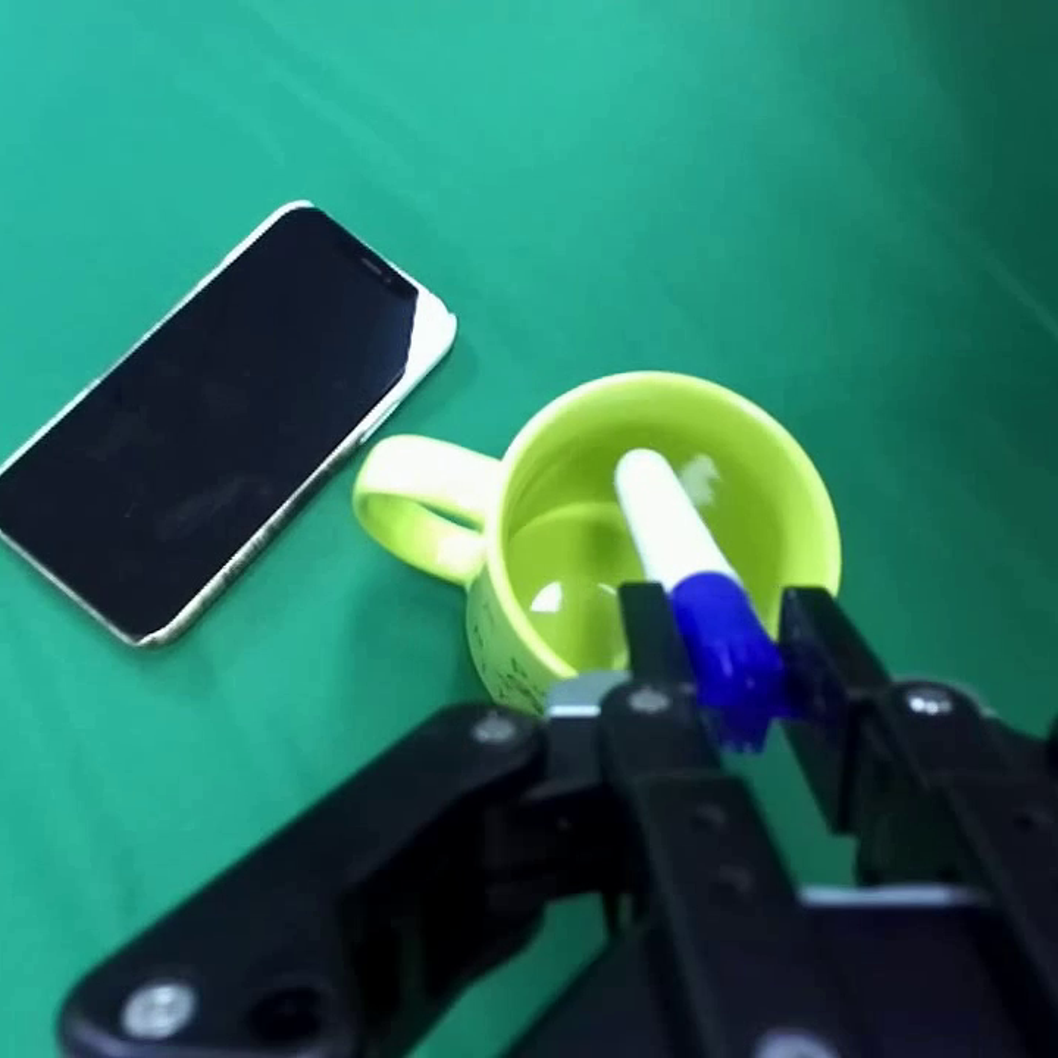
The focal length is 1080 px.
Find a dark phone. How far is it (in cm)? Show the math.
Pixel: (150, 490)
Endpoints: (57, 583), (377, 254)
Apparent size = √((377 − 57)² + (583 − 254)²) = 459 px
Physical size ≈ 14.6 cm
Depth = focal length × physical size ÷ apparent size = 1080 × 14.6 ÷ 459 = 34.4 cm
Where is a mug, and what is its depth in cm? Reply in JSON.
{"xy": [503, 523], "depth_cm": 25.2}
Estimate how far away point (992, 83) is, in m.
0.423
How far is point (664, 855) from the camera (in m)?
0.092
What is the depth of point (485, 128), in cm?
38.8
